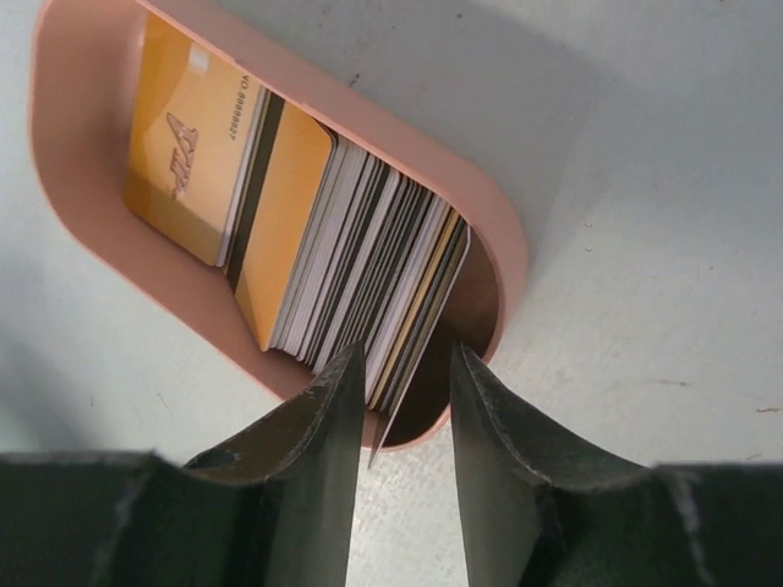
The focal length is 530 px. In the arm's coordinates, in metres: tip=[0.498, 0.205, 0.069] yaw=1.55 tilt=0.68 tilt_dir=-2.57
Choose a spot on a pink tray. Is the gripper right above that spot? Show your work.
Pink tray: pixel (88, 29)
Spot straight below the gripper: (433, 326)
Gap right in the picture ≈ -0.134 m
Gap up in the picture ≈ 0.091 m
Picture right, in the arm's axes = (cos(yaw), sin(yaw)) = (cos(1.55), sin(1.55)) = (0.021, 1.000)
Picture up, in the arm's axes = (-sin(yaw), cos(yaw)) = (-1.000, 0.021)
Move = gap right · picture right + gap up · picture up = -0.134 · (0.021, 1.000) + 0.091 · (-1.000, 0.021) = (-0.094, -0.132) m
Goal = tip + move = (0.498, 0.205) + (-0.094, -0.132) = (0.404, 0.073) m
Distance to move = √((-0.094)² + (-0.132)²) = 0.162 m
Lined up (within 0.02 m)? 0.162 ≥ 0.02, so no
